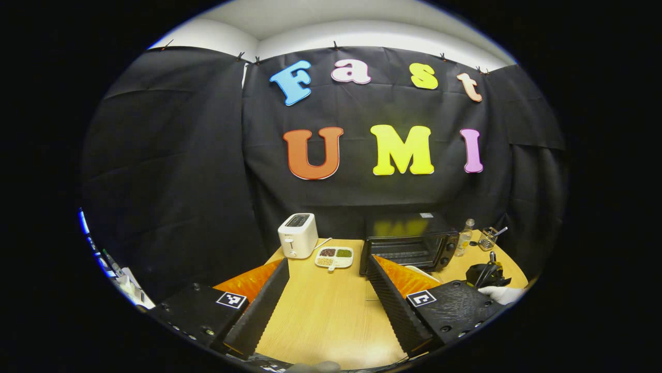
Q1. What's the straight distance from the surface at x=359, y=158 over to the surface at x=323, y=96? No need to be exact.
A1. 42 centimetres

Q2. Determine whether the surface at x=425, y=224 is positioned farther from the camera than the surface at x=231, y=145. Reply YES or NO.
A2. NO

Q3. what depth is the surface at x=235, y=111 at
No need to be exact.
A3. 68 centimetres

